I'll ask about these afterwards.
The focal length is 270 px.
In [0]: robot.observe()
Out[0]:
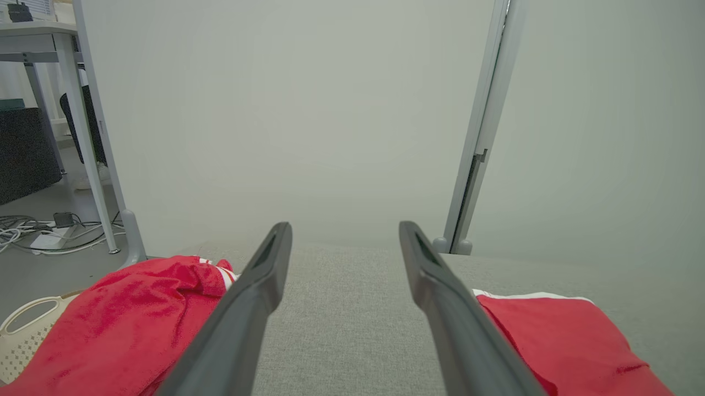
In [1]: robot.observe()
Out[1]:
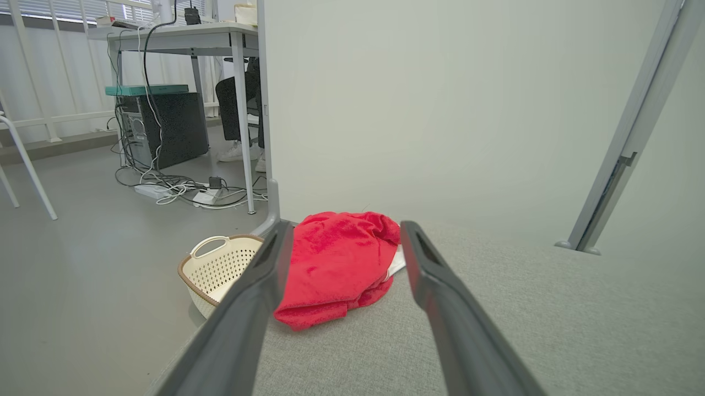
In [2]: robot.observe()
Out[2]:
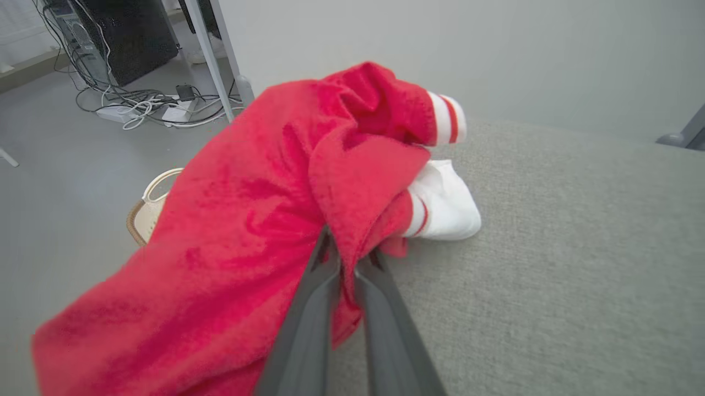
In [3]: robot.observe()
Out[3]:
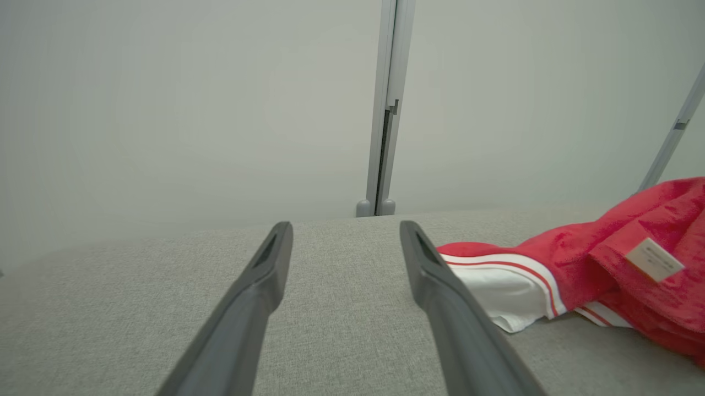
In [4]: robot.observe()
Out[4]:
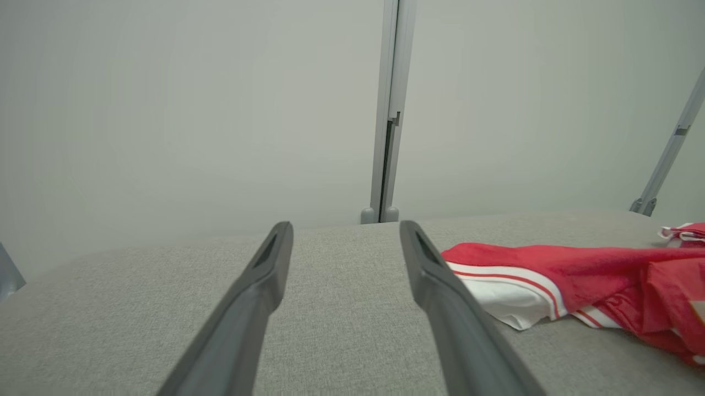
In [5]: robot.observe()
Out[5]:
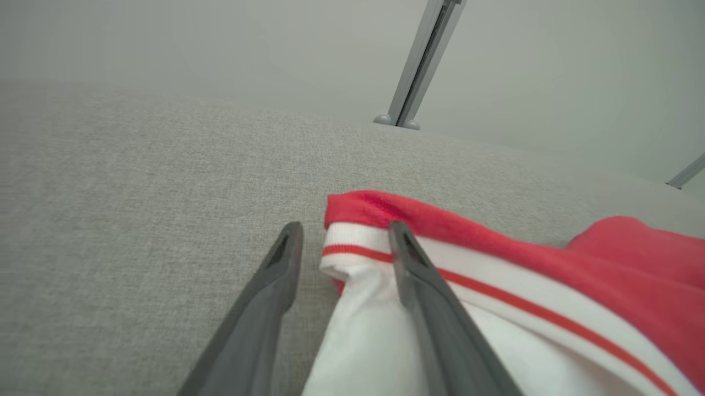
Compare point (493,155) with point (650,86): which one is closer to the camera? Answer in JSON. {"estimate": "point (493,155)"}
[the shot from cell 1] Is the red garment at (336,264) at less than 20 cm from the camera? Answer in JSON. {"estimate": false}
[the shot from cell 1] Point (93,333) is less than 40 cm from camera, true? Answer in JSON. {"estimate": false}
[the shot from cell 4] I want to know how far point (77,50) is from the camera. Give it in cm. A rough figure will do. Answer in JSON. {"estimate_cm": 49}
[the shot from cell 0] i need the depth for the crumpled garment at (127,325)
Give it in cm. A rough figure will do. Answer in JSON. {"estimate_cm": 23}
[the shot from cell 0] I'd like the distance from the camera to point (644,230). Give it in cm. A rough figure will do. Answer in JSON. {"estimate_cm": 74}
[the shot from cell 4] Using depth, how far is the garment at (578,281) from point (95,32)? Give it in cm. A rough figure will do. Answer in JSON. {"estimate_cm": 85}
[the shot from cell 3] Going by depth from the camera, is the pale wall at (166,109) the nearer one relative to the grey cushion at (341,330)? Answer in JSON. {"estimate": false}
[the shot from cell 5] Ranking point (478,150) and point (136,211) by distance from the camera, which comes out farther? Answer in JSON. {"estimate": "point (478,150)"}
